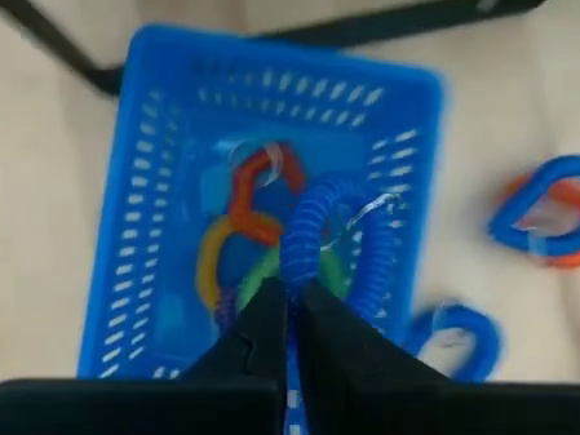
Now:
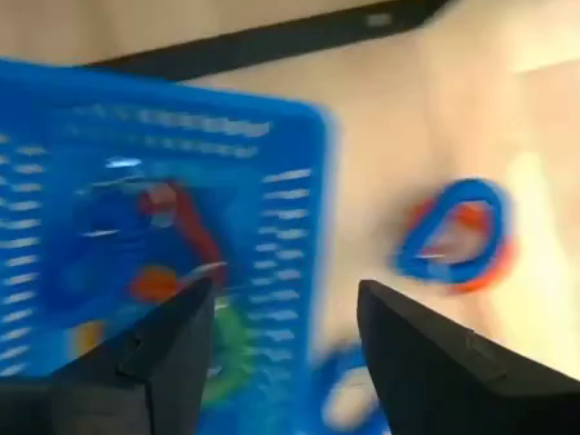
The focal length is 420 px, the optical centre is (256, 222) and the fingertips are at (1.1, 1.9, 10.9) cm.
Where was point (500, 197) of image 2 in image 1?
out of view
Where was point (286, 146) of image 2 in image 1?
[398, 112]
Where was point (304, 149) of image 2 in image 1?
[418, 113]
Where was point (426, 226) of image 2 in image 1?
[524, 199]
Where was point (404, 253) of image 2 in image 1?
[499, 224]
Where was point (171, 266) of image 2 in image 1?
[277, 215]
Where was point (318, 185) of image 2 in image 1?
[429, 145]
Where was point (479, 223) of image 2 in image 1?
[578, 200]
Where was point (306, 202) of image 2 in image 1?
[415, 159]
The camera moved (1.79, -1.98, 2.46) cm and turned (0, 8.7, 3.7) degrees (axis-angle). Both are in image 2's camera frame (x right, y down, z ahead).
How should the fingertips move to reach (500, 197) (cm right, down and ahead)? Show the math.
Match in image 1: out of view, so can't triangulate
Estimated depth ≈ 18.3 cm
Right of the camera ≈ 10.8 cm
Down from the camera ≈ -1.1 cm
From the fingertips = (right, down, depth) − fingertips = (10.8, -1.1, 18.3) − (1.1, 1.9, 10.9) = (9.7, -3.0, 7.4) cm
If I closed now, would that point be between the fingertips? no
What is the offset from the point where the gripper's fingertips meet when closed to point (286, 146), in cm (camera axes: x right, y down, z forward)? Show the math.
Match in image 1: (398, 112)
Lens distortion: small
With the camera's turn undone = (398, 112) rotated by (0, -8.7, -3.7) degrees = (323, 109)
Parallax in x = 323 − 286 = 37 px
Pixels from centre = 323 − 256 = 67 px
Depth = (focal length × move right − pixels from centre × move ahead) / parallax = (420 × 1.79 − 67 × 2.46) / 37 = (751.8 − 164.82) / 37 = 586.98 / 37 = 15.9 cm
Right of the camera = (x − centre x) × depth / focal length = (286 − 256) × 15.9 / 420 = 1.1 cm
Down from the camera = (y − centre y) × depth / focal length = (146 − 222) × 15.9 / 420 = -2.9 cm
From the fingertips = (right, down, depth) − fingertips = (1.1, -2.9, 15.9) − (1.1, 1.9, 10.9) = (0.0, -4.8, 5.0) cm
If I closed now, would that point be between the fingertips? no
